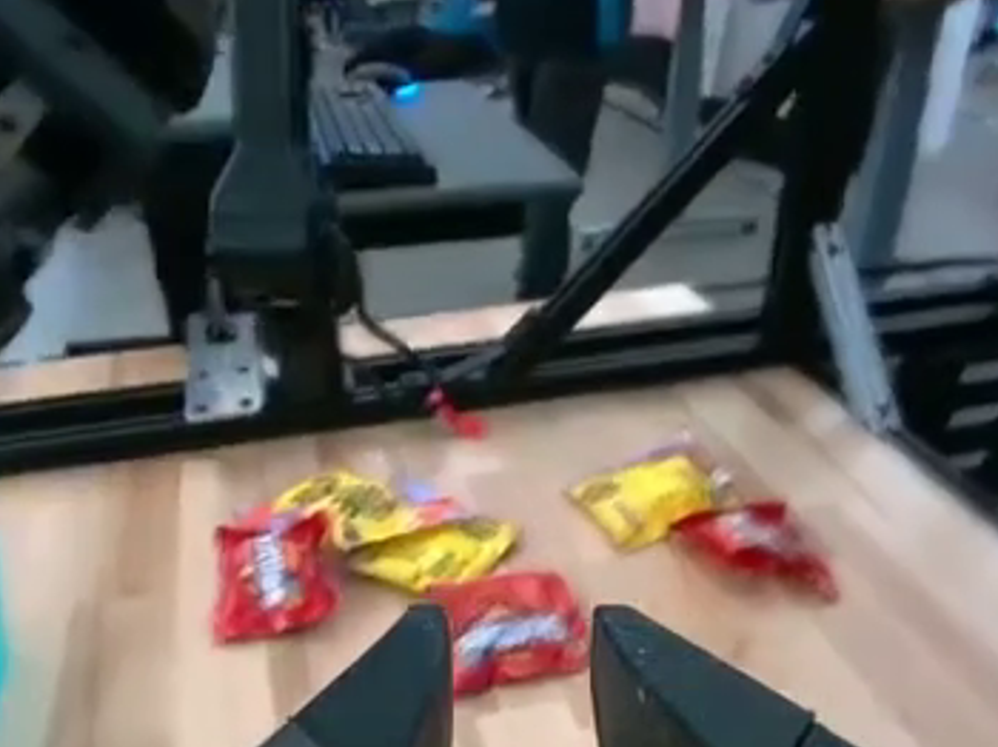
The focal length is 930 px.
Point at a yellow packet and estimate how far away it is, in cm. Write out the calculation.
Location: (451, 554)
Endpoints: (371, 577), (516, 535)
Apparent size = √((516 − 371)² + (577 − 535)²) = 151 px
Real size ≈ 8.5 cm
Distance = focal length × real size / apparent size = 930 × 8.5 / 151 = 52.4 cm
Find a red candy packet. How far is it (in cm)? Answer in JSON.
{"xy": [517, 614], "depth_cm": 45.5}
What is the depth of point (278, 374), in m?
0.64
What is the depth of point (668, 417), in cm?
63.9
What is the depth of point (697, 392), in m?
0.67
